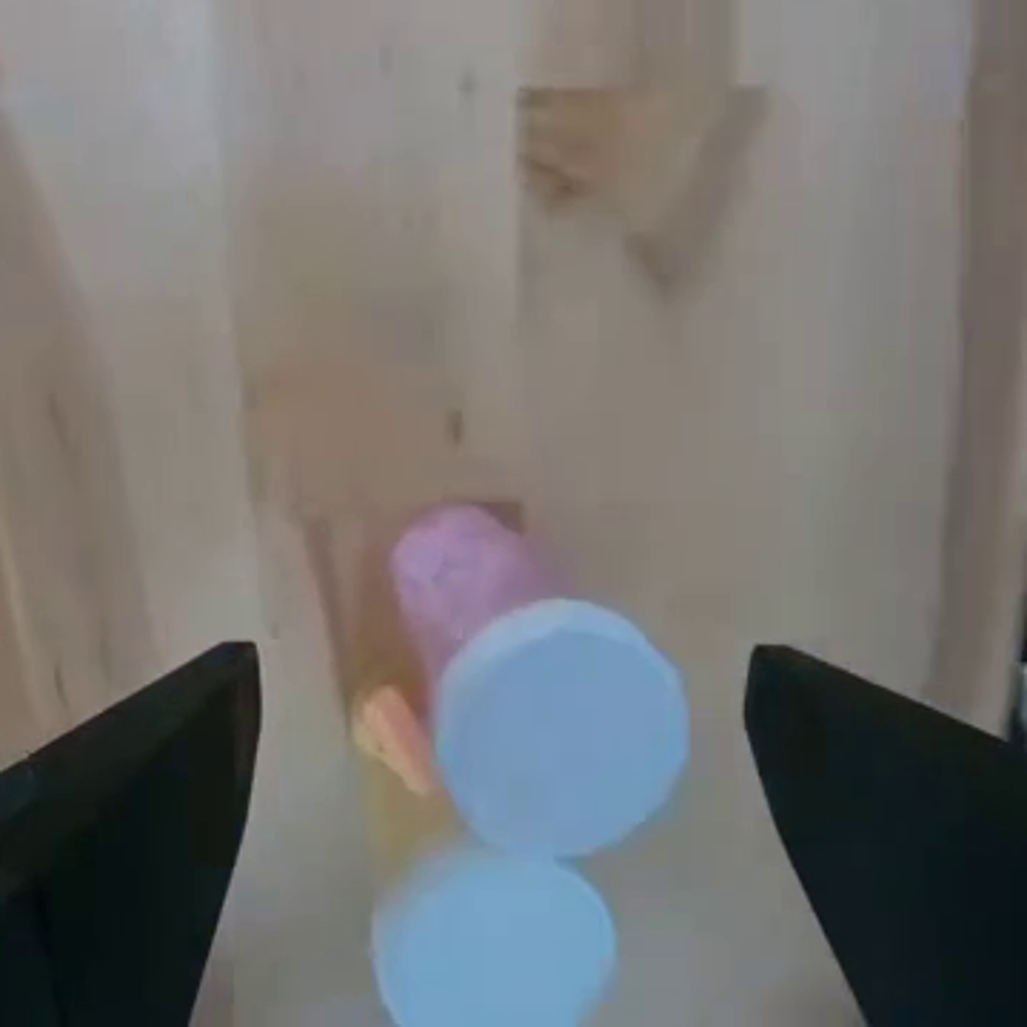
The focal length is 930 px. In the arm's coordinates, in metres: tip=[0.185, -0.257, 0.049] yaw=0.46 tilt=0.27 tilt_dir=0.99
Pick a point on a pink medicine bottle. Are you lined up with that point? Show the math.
Pink medicine bottle: pixel (500, 671)
Spot straight below the gripper: (510, 683)
Error right in the image ≈ -0.007 m
Error up in the image ≈ 0.009 m
Image right, in the arm's axes = (cos(yaw), sin(yaw)) = (cos(0.46), sin(0.46)) = (0.896, 0.444)
Image up, in the arm's axes = (-sin(yaw), cos(yaw)) = (-0.444, 0.896)
Move = error right · image right + error up · image up = -0.007 · (0.896, 0.444) + 0.009 · (-0.444, 0.896) = (-0.010, 0.005) m
New position = tip + move = (0.185, -0.257) + (-0.010, 0.005) = (0.175, -0.252) m
Length of the move = √((-0.010)² + 0.005²) = 0.011 m
Lined up (within 0.02 m)? 0.011 < 0.02, so yes
